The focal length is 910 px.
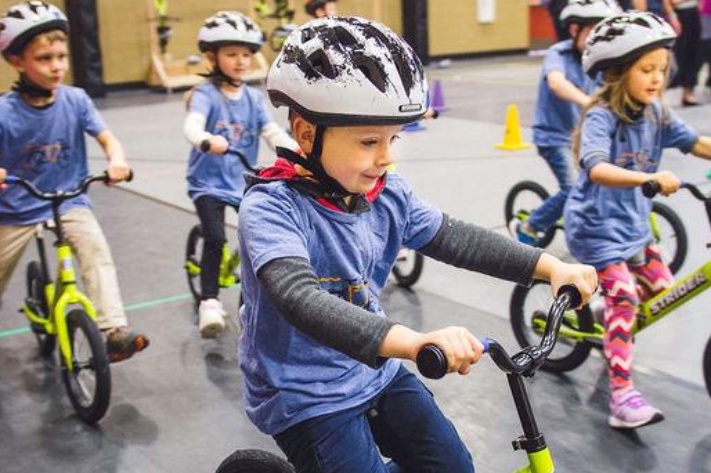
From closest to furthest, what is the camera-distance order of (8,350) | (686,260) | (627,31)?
1. (627,31)
2. (8,350)
3. (686,260)

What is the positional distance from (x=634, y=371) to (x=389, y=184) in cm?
234

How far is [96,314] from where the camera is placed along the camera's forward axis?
396 cm

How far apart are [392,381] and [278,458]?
17.6 inches

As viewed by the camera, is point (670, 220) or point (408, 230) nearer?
point (408, 230)

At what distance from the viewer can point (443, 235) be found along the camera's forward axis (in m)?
2.28

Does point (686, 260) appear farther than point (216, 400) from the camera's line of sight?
Yes

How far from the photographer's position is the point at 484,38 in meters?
21.4

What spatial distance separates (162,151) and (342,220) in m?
8.73

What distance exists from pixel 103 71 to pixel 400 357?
15818mm

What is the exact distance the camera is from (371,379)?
7.11 ft

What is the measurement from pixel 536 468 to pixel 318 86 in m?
0.95

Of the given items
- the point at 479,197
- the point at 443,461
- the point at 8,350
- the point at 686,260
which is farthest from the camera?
the point at 479,197

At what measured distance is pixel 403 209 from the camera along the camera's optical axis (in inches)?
88.9

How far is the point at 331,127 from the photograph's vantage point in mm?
2043

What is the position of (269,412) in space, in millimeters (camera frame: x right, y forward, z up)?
(-203, 2105, -414)

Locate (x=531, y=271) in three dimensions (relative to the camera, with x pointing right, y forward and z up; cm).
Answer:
(41, 212, -8)

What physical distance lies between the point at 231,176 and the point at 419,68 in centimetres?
294

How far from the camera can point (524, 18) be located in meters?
22.0

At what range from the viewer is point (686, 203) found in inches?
277

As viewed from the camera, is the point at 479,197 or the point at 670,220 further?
the point at 479,197

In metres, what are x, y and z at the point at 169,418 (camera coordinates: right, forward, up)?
(-0.81, 3.89, -0.79)

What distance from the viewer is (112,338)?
3.91 meters
